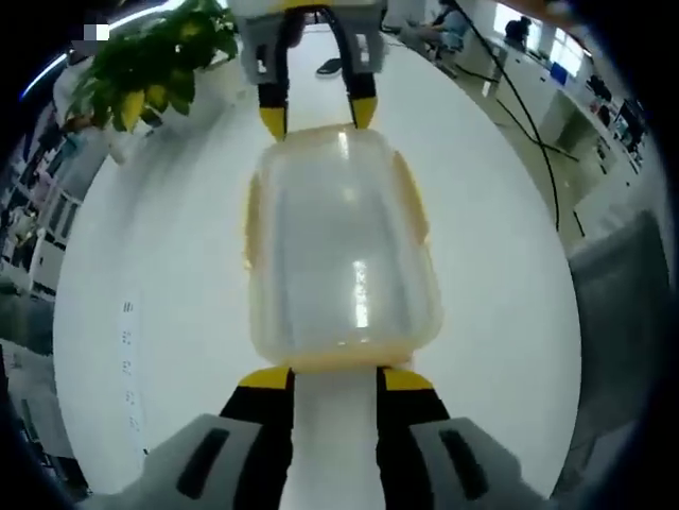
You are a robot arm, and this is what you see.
Pixel x=319, y=431 is how far from pixel x=341, y=401 in centimeters?
Approx. 3.5 cm.
Pixel x=315, y=258 is how far from pixel x=524, y=215 in centimeters?
Approx. 26.2 cm.
Pixel x=481, y=369 is how far from pixel x=241, y=265 in centimeters?
Approx. 24.8 cm.
